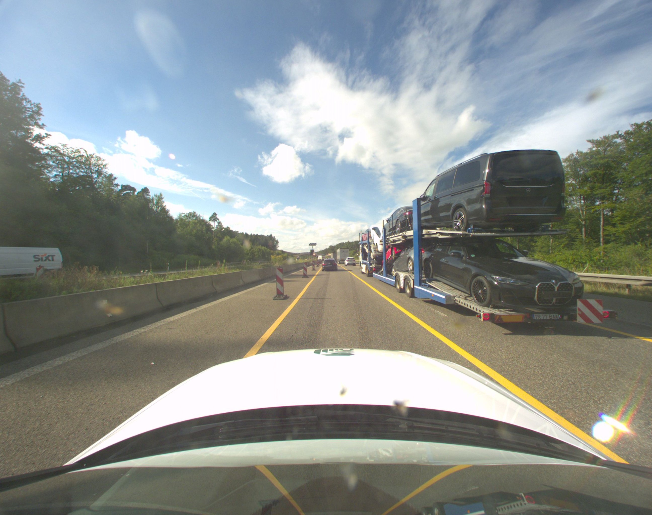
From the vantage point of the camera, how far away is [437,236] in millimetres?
7120

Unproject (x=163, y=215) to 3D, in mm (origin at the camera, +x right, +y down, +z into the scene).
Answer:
(-44383, -10668, 64665)

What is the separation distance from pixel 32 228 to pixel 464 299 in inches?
1441

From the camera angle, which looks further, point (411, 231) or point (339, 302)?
point (411, 231)

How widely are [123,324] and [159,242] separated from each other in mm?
58544

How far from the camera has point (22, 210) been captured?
71.0 feet

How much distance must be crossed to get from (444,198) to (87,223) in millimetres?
38949

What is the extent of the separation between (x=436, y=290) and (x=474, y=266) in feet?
5.45

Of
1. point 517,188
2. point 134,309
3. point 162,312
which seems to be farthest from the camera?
point 162,312

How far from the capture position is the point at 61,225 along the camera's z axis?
25.7 m

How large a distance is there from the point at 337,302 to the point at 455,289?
3.67 m

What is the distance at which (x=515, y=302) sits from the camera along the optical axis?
182 inches

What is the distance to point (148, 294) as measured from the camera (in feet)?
24.1

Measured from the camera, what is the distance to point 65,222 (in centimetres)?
2583

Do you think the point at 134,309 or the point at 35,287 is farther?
the point at 134,309

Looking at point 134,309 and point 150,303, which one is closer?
point 134,309

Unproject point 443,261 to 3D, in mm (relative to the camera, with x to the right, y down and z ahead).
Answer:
(3585, 183, 7739)

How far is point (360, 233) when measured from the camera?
942 inches

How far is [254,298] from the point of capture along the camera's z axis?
9.26 meters

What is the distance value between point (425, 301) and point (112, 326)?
8.77m

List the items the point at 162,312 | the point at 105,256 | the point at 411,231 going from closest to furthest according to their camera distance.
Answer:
the point at 162,312 → the point at 411,231 → the point at 105,256

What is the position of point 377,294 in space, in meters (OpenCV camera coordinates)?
(1.98, 1.60, 10.30)

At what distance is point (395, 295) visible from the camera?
989cm
